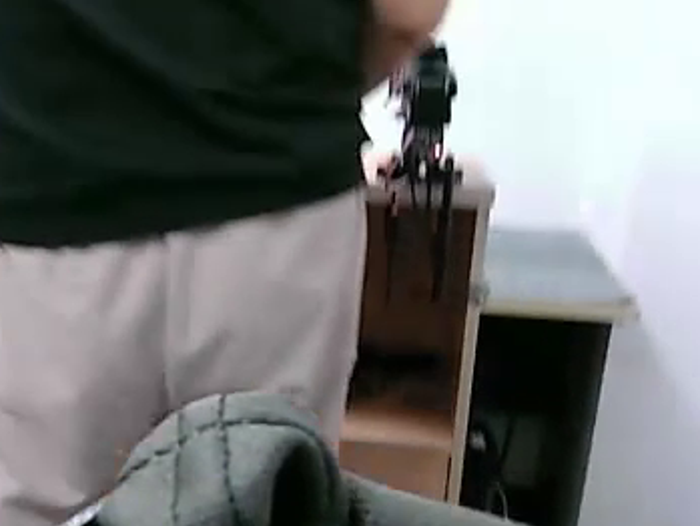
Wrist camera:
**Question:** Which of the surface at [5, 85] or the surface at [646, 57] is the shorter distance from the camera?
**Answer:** The surface at [5, 85].

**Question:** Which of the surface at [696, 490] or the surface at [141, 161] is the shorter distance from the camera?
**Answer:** The surface at [141, 161].

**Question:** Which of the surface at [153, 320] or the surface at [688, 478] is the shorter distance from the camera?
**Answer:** The surface at [153, 320].

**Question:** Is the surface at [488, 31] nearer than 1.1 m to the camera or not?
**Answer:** No.

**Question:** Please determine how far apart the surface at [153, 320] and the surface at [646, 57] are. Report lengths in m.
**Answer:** About 1.15 m.

